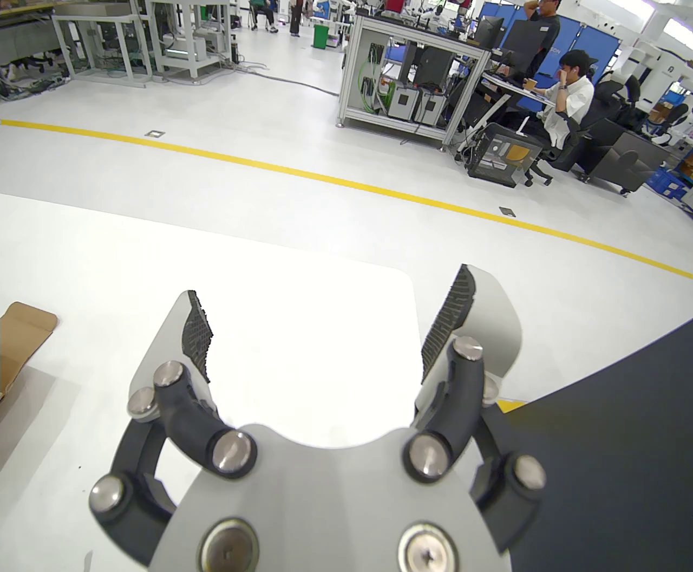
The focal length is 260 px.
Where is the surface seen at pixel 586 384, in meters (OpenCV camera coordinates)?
(0.671, 0.277, 0.633)

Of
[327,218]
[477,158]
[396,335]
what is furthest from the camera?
[477,158]

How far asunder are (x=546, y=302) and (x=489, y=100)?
7.187 feet

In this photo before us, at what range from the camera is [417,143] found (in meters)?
2.69

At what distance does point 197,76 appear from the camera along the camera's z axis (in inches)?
115.96

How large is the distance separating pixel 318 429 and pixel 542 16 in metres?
3.28

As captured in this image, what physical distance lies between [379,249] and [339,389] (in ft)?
4.12

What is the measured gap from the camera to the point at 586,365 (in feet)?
3.99

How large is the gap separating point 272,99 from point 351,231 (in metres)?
2.33

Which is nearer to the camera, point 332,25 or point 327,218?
point 327,218

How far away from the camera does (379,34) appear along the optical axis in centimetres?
215.6

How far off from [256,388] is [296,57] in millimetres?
6034

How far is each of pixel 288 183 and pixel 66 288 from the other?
1.62m

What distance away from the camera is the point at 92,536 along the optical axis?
7.58 inches

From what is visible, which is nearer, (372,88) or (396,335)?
(396,335)

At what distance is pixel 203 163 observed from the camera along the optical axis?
182.5 centimetres

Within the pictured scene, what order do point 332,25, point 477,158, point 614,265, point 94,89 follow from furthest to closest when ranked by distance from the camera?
point 332,25 > point 94,89 > point 477,158 > point 614,265

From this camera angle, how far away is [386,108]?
8.230ft

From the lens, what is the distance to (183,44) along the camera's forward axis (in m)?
2.81

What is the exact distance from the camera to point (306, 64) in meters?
4.33

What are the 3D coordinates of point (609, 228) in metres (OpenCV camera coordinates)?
(2.612, -0.487, 2.237)

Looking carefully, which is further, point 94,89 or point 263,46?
point 263,46

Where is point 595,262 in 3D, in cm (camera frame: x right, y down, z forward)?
(197.7, -13.0, 180.9)
